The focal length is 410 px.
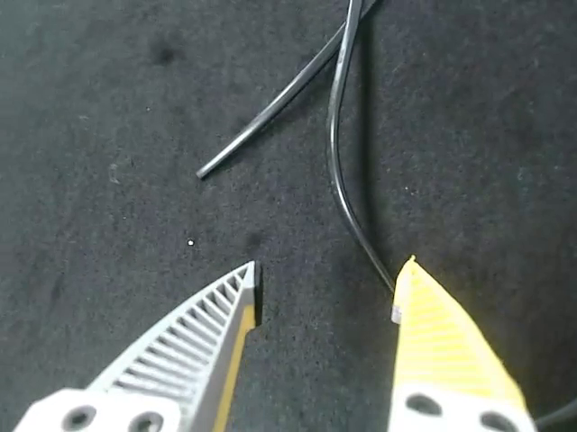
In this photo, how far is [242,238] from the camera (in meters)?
0.166

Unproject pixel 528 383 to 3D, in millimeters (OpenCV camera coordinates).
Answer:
(75, 52, 123)

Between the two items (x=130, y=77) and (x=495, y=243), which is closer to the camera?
(x=495, y=243)

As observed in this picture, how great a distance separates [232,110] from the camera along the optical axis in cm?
18.0

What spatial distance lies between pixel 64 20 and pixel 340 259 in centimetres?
20.7

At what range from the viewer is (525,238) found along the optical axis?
5.18 inches

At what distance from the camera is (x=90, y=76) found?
0.215 m

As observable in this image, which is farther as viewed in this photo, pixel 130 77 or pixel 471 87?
pixel 130 77

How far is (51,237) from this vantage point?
0.660ft

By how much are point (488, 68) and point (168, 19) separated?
14.9 cm

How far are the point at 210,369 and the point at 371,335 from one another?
0.240 feet

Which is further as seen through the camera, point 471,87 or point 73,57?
point 73,57

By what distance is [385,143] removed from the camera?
0.154m

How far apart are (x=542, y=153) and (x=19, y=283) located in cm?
23.0

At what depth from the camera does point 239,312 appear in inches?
4.17

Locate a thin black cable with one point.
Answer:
(335, 153)

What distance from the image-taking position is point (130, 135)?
0.197 meters

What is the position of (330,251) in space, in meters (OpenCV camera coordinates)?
(0.019, 0.015, 0.152)
